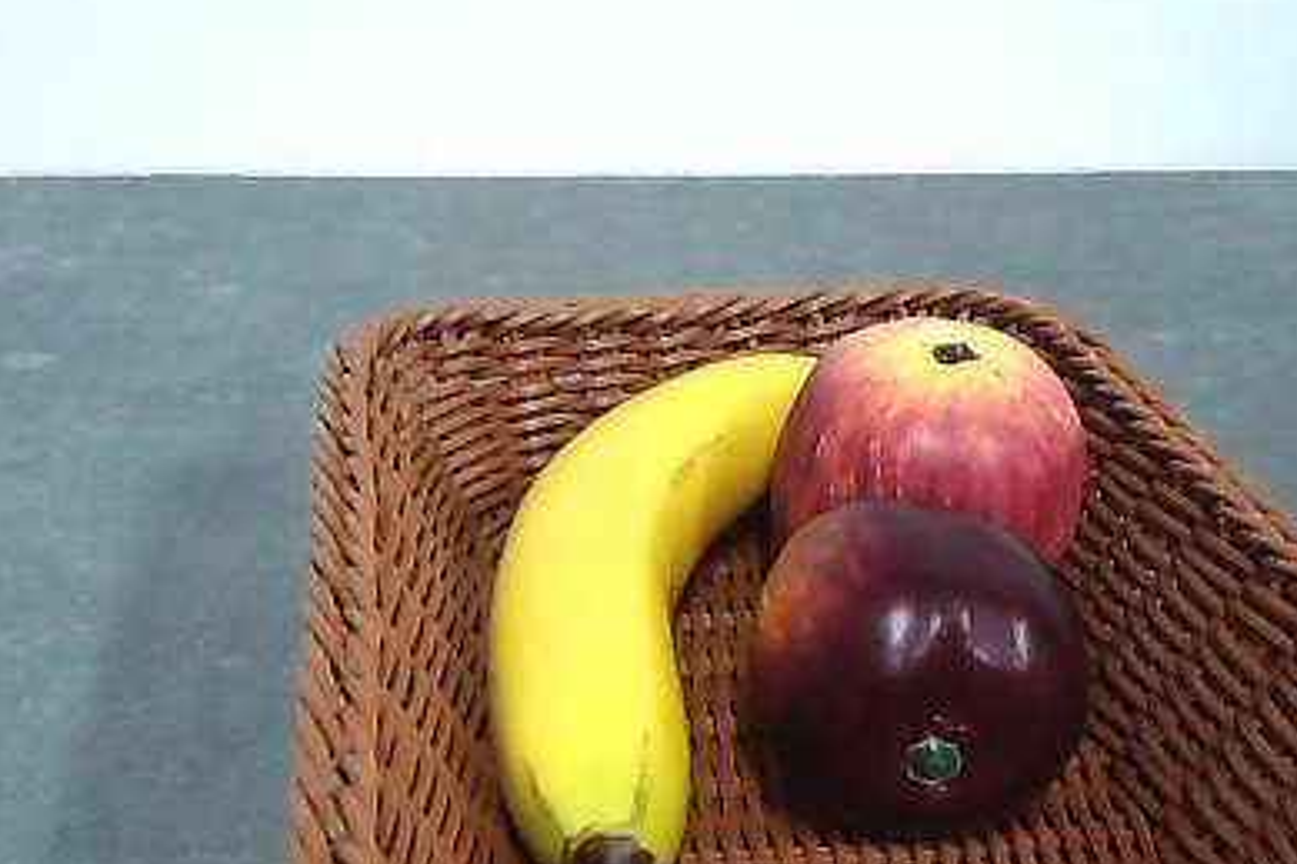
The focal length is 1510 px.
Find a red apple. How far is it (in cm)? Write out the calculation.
Position in the image: (921, 408)
Edges: (784, 428), (1083, 443)
Size in the image = sqrt((1083 - 784)^2 + (443 - 428)^2) = 299 px
True size ≈ 6.5 cm
Distance = focal length * true size / size in the image = 1510 * 6.5 / 299 = 32.8 cm
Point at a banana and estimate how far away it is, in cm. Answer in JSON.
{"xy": [611, 532], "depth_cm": 32.0}
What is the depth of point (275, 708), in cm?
35.0
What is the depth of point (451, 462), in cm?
38.6
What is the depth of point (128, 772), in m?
0.330
